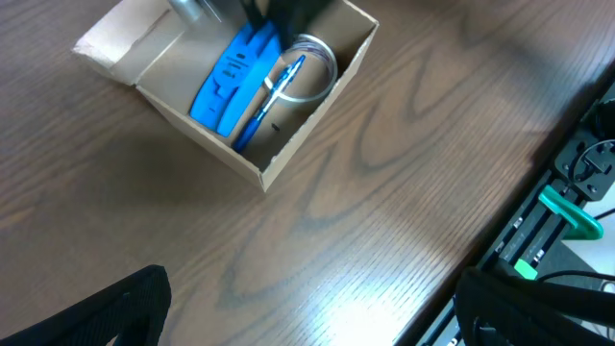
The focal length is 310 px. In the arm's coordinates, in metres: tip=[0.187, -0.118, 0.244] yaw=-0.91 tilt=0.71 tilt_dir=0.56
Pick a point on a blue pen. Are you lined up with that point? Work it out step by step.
Blue pen: at (286, 76)
Where the gripper would land if lowered straight down: (288, 260)
Error right in the picture ≈ -0.008 m
Error up in the picture ≈ 0.209 m
Picture right, in the arm's axes = (cos(yaw), sin(yaw)) = (cos(-0.91), sin(-0.91)) = (0.614, -0.790)
Picture up, in the arm's axes = (-sin(yaw), cos(yaw)) = (0.790, 0.614)
Move = error right × picture right + error up × picture up = -0.008 × (0.614, -0.790) + 0.209 × (0.790, 0.614) = (0.160, 0.135) m
Target = tip + move = (0.187, -0.118) + (0.160, 0.135) = (0.347, 0.017) m
Length of the move = √(0.160² + 0.135²) = 0.209 m
Lined up (within 0.02 m)? 0.209 ≥ 0.02, so no
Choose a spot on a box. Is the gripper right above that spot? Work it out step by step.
Box: at (152, 52)
Where the gripper would land if lowered straight down: (288, 260)
Error right in the picture ≈ -0.175 m
Error up in the picture ≈ 0.247 m
Picture right, in the arm's axes = (cos(yaw), sin(yaw)) = (cos(-0.91), sin(-0.91)) = (0.614, -0.790)
Picture up, in the arm's axes = (-sin(yaw), cos(yaw)) = (0.790, 0.614)
Move = error right × picture right + error up × picture up = -0.175 × (0.614, -0.790) + 0.247 × (0.790, 0.614) = (0.088, 0.290) m
Target = tip + move = (0.187, -0.118) + (0.088, 0.290) = (0.275, 0.172) m
Length of the move = √(0.088² + 0.290²) = 0.303 m
Lined up (within 0.02 m)? 0.303 ≥ 0.02, so no
